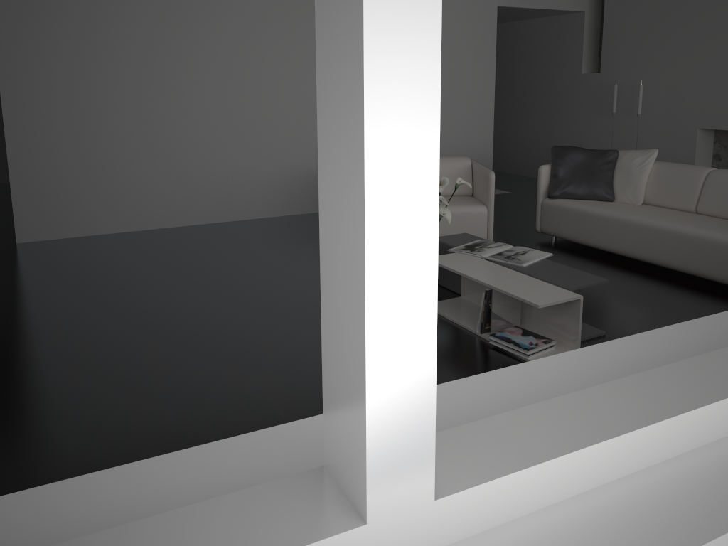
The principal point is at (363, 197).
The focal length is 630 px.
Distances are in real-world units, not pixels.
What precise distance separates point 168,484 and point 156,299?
3460 mm

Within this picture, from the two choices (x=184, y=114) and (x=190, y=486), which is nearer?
(x=190, y=486)

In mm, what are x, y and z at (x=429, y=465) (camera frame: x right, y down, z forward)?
(68, 277, 649)

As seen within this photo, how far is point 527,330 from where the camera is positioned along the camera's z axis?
3.38 metres

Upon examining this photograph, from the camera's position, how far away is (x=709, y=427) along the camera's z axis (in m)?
0.86

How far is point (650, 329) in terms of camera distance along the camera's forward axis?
3509mm

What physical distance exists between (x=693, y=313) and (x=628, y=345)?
2.98m

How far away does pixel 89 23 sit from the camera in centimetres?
552

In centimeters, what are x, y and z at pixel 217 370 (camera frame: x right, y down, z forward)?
(-71, 84, 304)

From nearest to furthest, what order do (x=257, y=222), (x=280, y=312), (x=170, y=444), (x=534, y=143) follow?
(x=170, y=444), (x=280, y=312), (x=257, y=222), (x=534, y=143)

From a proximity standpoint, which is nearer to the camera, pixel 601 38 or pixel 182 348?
pixel 182 348

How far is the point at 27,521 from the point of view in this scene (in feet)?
2.36

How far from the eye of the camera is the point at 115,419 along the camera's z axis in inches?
102

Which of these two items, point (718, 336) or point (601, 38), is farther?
point (601, 38)

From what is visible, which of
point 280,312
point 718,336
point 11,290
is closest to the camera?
point 718,336

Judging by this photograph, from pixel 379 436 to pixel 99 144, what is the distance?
5687mm

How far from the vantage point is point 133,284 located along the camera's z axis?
436 cm

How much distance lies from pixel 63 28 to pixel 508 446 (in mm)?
5725

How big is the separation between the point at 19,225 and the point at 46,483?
155 inches

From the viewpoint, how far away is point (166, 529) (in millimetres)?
620

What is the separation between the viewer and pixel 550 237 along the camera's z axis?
18.5 feet

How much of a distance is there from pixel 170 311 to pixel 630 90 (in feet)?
19.8

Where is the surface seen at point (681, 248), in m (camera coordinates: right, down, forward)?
(2.19, 0.35, 4.33)
